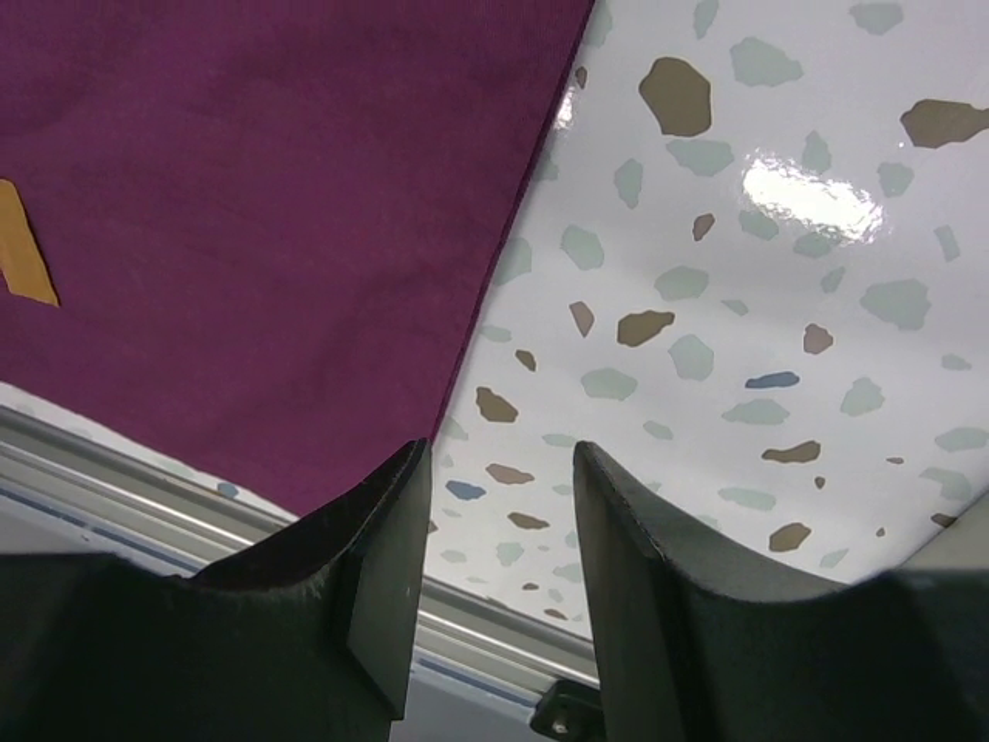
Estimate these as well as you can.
Input: do i go right to grab the small orange-brown strip? True or false?
Output: False.
Input: Are my finger tips less than 20 centimeters off from the cloth at 269,189? True or false?
Output: True.
Input: How far does the small orange-brown strip lie from the point of view of this shot (cm)? A rough figure will do. Digits only.
Output: 25
